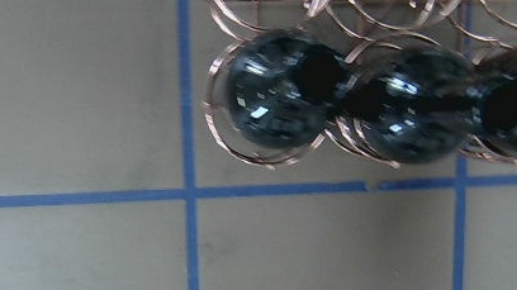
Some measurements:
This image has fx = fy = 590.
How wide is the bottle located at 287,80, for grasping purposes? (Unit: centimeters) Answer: 7 centimeters.
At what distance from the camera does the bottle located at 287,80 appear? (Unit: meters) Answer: 0.32 meters.
